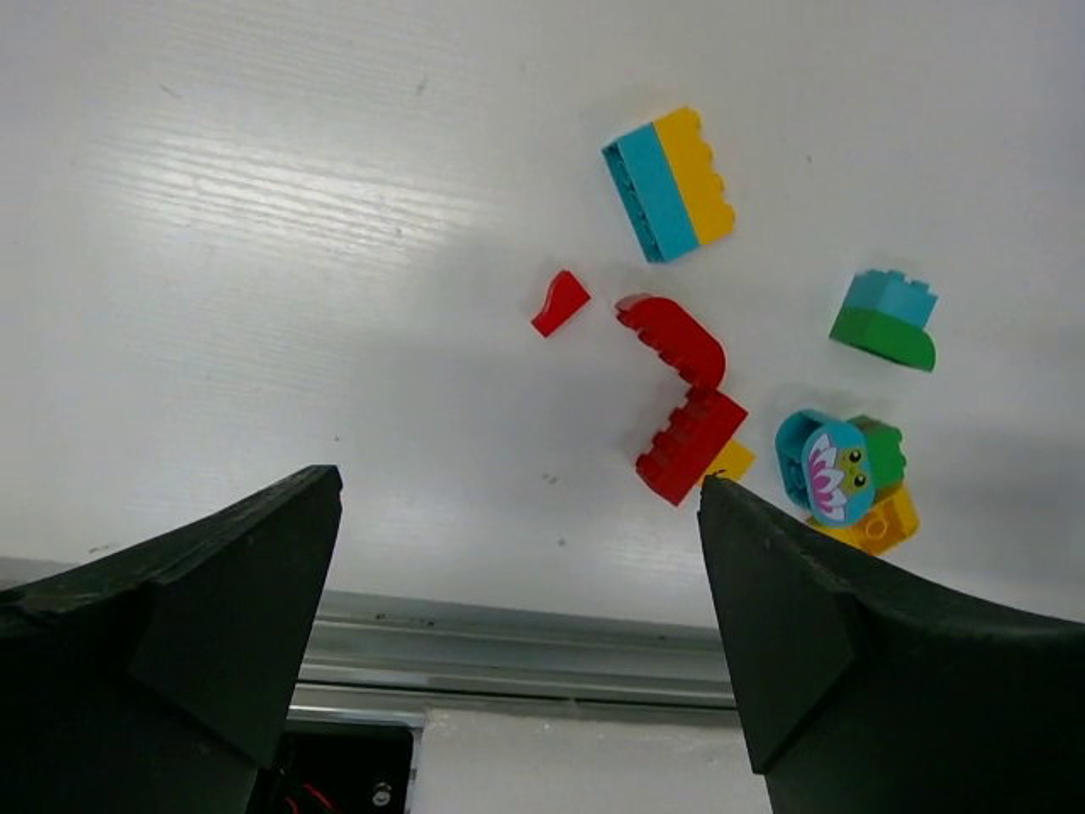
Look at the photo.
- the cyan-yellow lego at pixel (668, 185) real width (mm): 46
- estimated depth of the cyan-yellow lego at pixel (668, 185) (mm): 319
